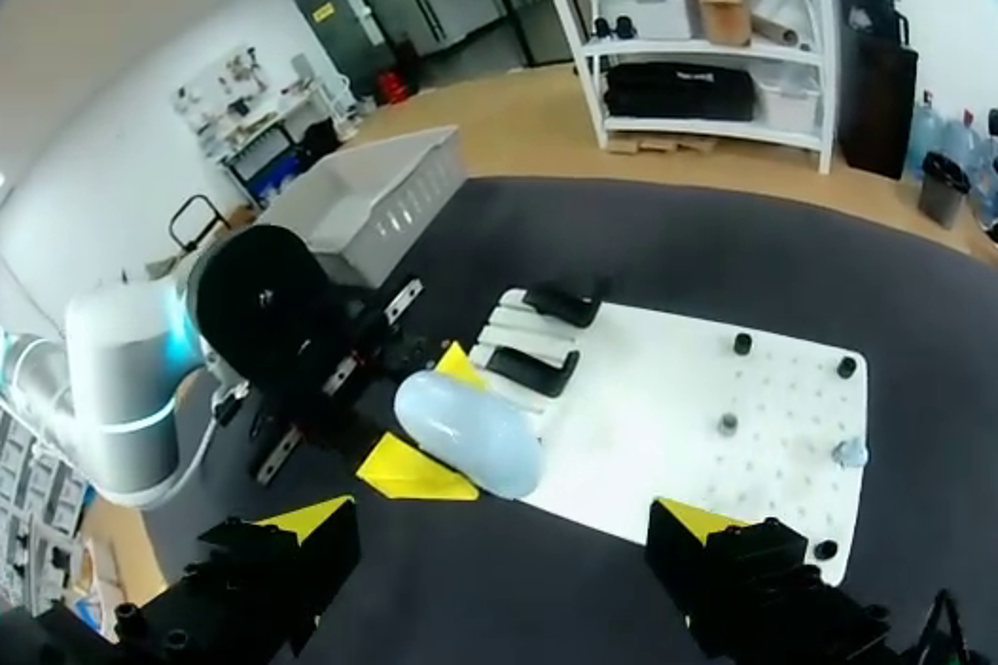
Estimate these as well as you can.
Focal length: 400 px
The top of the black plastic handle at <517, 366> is 4 cm above the work surface.
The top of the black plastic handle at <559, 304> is 3 cm above the work surface.
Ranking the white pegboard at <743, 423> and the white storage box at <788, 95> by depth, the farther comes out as the white storage box.
